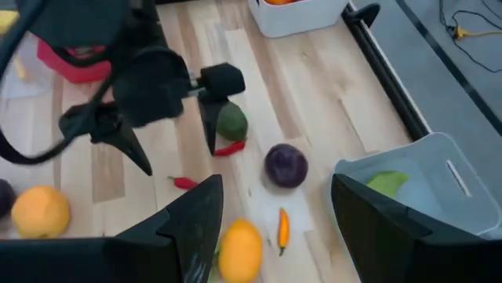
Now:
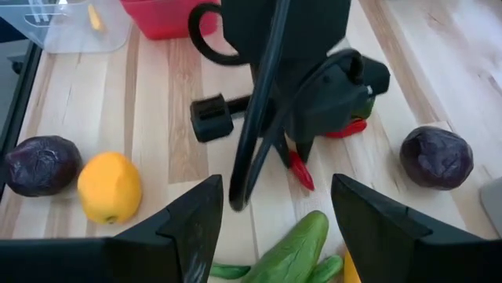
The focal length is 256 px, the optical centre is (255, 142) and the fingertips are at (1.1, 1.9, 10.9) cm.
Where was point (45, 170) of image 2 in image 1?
out of view
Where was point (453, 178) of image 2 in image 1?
[296, 178]
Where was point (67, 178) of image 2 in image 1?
[1, 210]
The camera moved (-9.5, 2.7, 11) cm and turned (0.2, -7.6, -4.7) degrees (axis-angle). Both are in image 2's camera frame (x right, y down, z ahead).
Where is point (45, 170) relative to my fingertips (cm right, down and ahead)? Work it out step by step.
Same point in image 1: out of view, so can't triangulate
Depth by eye ≈ 24.7 cm
Right of the camera ≈ -20.6 cm
Down from the camera ≈ 2.7 cm
Offset = (right, down, depth) − fingertips = (-20.6, 2.7, 24.7) − (1.1, 1.9, 10.9) = (-21.7, 0.8, 13.8) cm
If I closed now, would that point be between the fingertips? no
